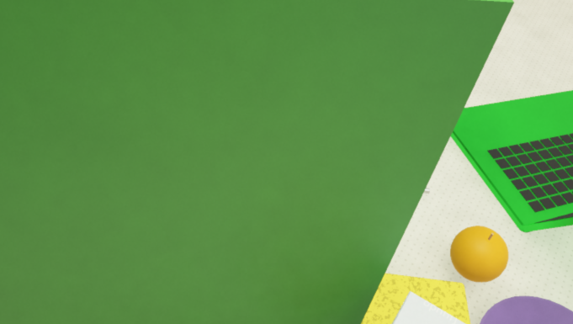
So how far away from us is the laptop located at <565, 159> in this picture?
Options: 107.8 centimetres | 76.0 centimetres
76.0 centimetres
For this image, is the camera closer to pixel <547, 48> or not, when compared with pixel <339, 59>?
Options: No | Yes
No
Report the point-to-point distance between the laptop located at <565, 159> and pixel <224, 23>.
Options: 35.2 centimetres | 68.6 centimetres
68.6 centimetres
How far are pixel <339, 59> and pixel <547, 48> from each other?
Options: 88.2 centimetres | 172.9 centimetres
88.2 centimetres
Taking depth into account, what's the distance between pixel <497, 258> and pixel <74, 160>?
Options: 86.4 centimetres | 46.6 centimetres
46.6 centimetres
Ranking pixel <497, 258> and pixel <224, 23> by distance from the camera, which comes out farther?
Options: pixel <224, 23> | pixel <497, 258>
pixel <497, 258>
